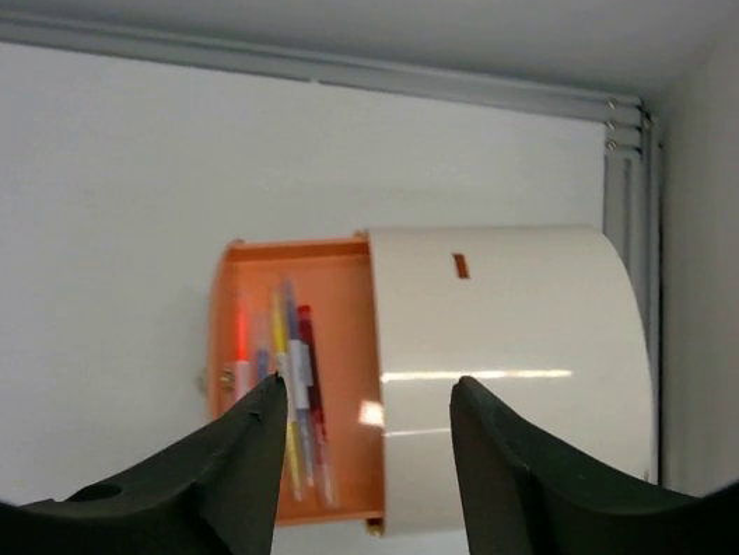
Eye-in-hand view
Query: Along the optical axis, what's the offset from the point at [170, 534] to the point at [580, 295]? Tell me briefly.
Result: Depth-wise, the point at [580, 295] exceeds the point at [170, 534] by 27.6cm.
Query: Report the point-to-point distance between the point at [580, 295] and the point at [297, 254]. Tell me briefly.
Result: distance from the point at [580, 295] to the point at [297, 254] is roughly 19.7cm
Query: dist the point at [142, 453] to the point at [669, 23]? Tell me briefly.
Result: As the crow flies, the point at [142, 453] to the point at [669, 23] is 70.0cm.
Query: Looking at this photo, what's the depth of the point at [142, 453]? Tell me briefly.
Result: The point at [142, 453] sits 53.7cm from the camera.
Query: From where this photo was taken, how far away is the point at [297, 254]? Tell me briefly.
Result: Along the camera's viewing axis, the point at [297, 254] is 40.5cm out.
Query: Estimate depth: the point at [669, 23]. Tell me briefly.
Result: In camera coordinates, the point at [669, 23] has a depth of 58.3cm.
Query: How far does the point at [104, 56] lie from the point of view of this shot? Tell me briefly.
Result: The range from the camera to the point at [104, 56] is 66.8cm.
